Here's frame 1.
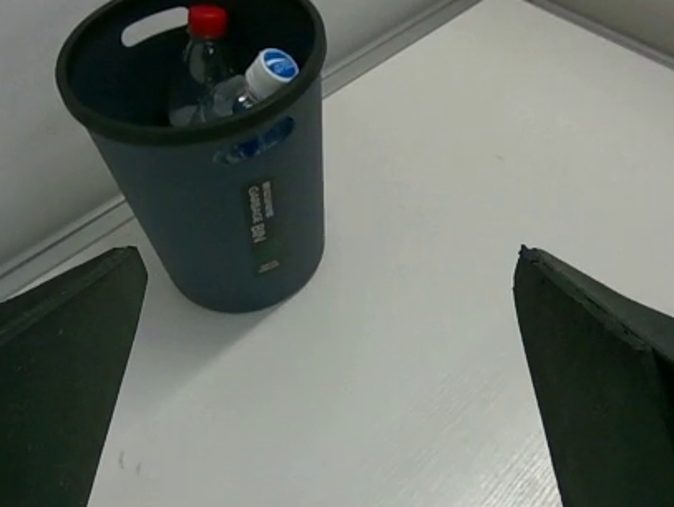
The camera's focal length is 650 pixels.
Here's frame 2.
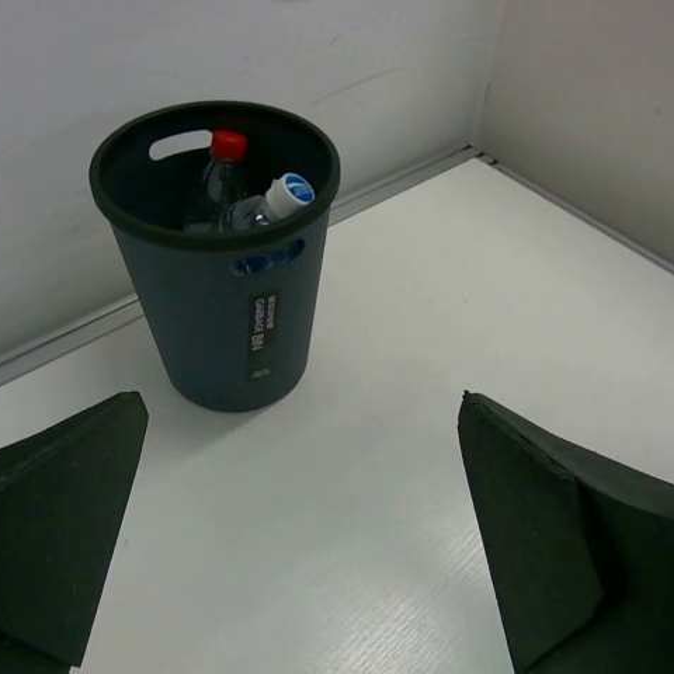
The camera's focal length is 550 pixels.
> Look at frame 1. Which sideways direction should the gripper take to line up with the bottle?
left
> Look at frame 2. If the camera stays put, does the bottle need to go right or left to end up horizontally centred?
right
